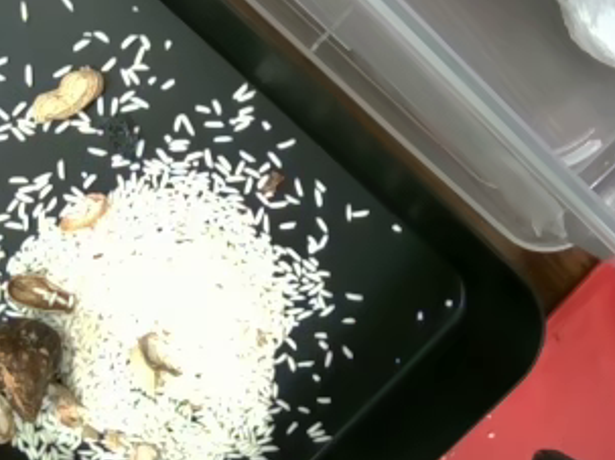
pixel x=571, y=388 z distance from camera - 0.270 meters.
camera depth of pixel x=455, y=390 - 0.241 meters.
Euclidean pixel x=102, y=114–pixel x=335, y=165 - 0.085 meters.
